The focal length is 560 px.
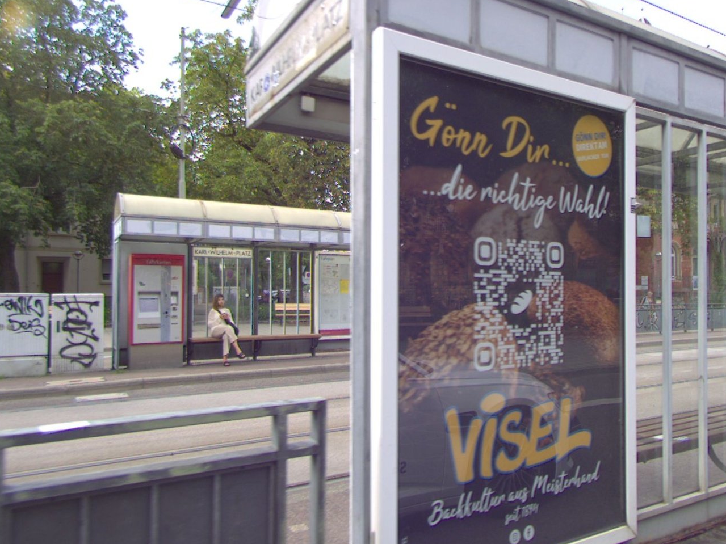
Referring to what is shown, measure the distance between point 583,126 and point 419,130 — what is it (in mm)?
869

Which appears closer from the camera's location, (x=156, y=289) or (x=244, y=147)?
(x=156, y=289)

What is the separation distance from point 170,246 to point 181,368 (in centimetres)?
237

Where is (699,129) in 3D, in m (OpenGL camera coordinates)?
(1.72, 0.70, -2.78)

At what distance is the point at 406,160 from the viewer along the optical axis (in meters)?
1.87

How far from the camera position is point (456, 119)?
2021mm

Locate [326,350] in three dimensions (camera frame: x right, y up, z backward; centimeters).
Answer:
(-72, -153, -1136)

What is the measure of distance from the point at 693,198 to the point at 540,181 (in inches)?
43.1

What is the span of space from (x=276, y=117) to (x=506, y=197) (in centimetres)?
147

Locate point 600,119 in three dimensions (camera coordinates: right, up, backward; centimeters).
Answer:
(103, 63, -237)

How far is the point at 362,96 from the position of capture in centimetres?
181

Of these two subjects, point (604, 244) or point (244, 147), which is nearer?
point (604, 244)

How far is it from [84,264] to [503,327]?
4078 cm

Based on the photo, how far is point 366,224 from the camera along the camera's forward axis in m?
1.82

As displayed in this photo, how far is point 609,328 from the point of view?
2.38 m

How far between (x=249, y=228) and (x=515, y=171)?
27.9 feet

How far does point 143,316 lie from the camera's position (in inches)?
399

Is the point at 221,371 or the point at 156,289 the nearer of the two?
the point at 221,371

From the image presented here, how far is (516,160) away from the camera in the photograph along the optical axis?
216 centimetres

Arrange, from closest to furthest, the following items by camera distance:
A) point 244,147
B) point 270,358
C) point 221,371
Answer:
point 221,371, point 270,358, point 244,147

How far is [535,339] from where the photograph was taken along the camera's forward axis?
219 centimetres

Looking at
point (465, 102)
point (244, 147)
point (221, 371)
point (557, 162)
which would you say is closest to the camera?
point (465, 102)

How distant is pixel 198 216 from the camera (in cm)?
978
